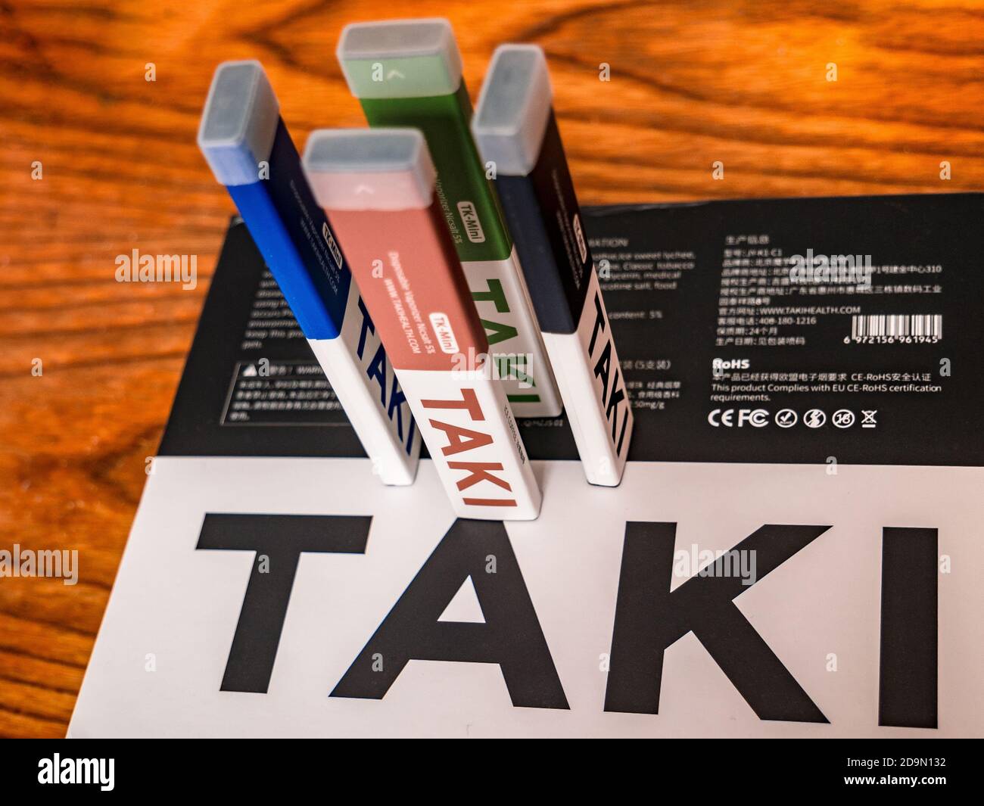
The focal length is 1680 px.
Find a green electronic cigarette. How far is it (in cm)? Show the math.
Location: (465, 187)
Endpoints: (384, 22), (550, 415)
Size in the image = sqrt((550 - 384)**2 + (415 - 22)**2) = 427 px
True size ~ 8.4 cm
Depth = focal length * true size / size in the image = 1680 * 8.4 / 427 = 33.0 cm
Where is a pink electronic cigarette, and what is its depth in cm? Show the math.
Location: (422, 312)
Endpoints: (348, 129), (508, 518)
Size in the image = sqrt((508 - 348)**2 + (518 - 129)**2) = 421 px
True size ~ 8.1 cm
Depth = focal length * true size / size in the image = 1680 * 8.1 / 421 = 32.3 cm
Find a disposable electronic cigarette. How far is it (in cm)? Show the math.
Location: (555, 255)
Endpoints: (499, 48), (614, 485)
Size in the image = sqrt((614 - 499)**2 + (485 - 48)**2) = 452 px
True size ~ 8.7 cm
Depth = focal length * true size / size in the image = 1680 * 8.7 / 452 = 32.3 cm
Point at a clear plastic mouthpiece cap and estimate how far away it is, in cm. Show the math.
Location: (370, 169)
Endpoints: (304, 163), (436, 175)
Size in the image = sqrt((436 - 304)**2 + (175 - 163)**2) = 133 px
True size ~ 2.3 cm
Depth = focal length * true size / size in the image = 1680 * 2.3 / 133 = 29.1 cm
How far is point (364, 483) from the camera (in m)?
0.394
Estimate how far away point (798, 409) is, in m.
0.379
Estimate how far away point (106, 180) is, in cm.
47.3
